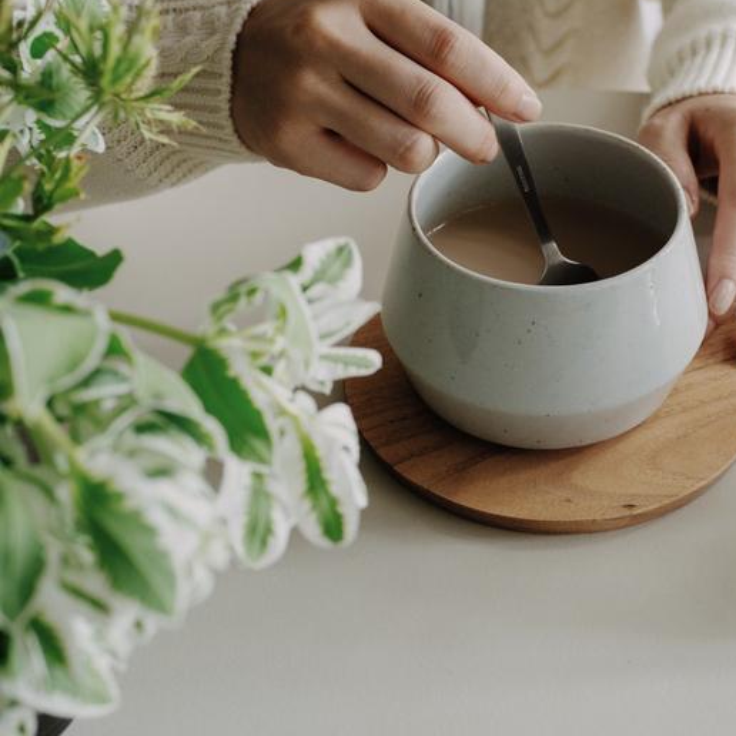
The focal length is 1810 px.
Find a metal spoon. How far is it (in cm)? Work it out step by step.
Pixel: (534, 207)
Edges: (488, 111), (571, 284)
Span in the image = sqrt((571 - 488)**2 + (284 - 111)**2) = 192 px
Physical span ~ 6.9 cm
Distance from the camera = focal length * physical span / span in the image = 1810 * 6.9 / 192 = 65.0 cm
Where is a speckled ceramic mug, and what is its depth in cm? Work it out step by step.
Pixel: (537, 327)
Edges: (417, 390), (685, 207)
Span in the image = sqrt((685 - 417)**2 + (390 - 207)**2) = 325 px
Physical span ~ 10.5 cm
Distance from the camera = focal length * physical span / span in the image = 1810 * 10.5 / 325 = 58.5 cm
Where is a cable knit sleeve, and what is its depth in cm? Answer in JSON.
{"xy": [201, 99], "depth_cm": 69.7}
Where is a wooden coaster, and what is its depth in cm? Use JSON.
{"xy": [568, 472], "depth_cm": 60.5}
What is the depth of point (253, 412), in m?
0.409
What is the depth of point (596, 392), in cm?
58.1
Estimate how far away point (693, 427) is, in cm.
62.4
